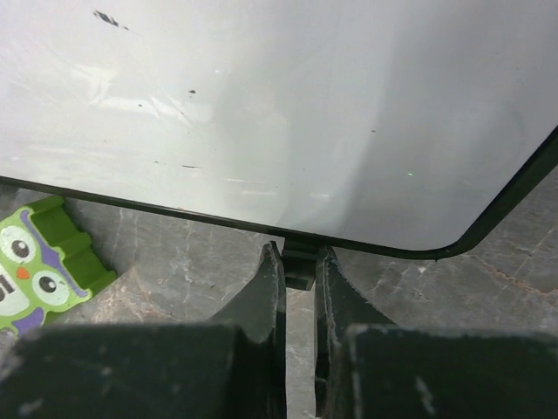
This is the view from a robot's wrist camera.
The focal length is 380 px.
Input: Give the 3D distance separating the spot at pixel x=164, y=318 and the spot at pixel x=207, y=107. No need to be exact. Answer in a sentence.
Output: As the crow flies, the spot at pixel x=164, y=318 to the spot at pixel x=207, y=107 is 123 mm.
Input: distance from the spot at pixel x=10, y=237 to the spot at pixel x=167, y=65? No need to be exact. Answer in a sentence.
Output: Measured point to point, the spot at pixel x=10, y=237 and the spot at pixel x=167, y=65 are 123 mm apart.
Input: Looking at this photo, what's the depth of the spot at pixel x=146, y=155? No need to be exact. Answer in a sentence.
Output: Seen from the camera, the spot at pixel x=146, y=155 lies at a depth of 123 mm.
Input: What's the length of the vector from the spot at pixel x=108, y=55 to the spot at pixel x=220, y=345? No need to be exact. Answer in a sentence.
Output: The estimated distance from the spot at pixel x=220, y=345 to the spot at pixel x=108, y=55 is 89 mm.
